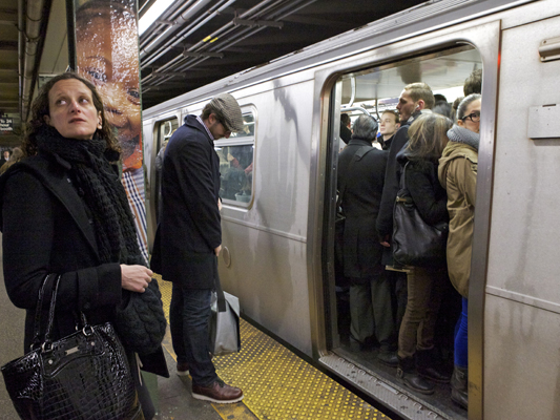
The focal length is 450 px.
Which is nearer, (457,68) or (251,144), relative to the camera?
(251,144)

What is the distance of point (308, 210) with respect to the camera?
297cm

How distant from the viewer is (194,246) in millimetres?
2578

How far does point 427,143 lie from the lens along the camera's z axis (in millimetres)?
2628

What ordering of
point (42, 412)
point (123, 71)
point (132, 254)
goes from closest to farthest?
point (42, 412)
point (132, 254)
point (123, 71)

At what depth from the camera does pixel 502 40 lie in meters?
1.84

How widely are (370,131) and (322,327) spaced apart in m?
1.41

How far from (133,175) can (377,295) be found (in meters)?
1.85

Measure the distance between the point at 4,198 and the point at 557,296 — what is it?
193 centimetres

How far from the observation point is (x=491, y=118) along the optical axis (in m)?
1.88

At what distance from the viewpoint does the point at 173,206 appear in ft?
8.50

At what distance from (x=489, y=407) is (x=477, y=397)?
0.06 m

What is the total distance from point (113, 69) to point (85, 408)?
1946mm

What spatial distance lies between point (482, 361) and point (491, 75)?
1.24 meters

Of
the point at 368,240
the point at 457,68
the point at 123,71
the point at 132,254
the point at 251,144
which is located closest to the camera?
the point at 132,254

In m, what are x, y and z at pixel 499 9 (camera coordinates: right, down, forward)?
(0.89, -0.81, 1.84)

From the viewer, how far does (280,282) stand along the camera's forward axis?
11.1 feet

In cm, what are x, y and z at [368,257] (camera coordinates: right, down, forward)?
(61, 33, 314)

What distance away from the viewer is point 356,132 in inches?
128

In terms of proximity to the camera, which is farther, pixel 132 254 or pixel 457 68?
pixel 457 68

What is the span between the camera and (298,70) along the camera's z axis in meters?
3.00

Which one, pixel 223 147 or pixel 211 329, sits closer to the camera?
pixel 211 329

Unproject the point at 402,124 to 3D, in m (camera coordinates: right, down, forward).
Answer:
(0.88, -0.61, 3.24)
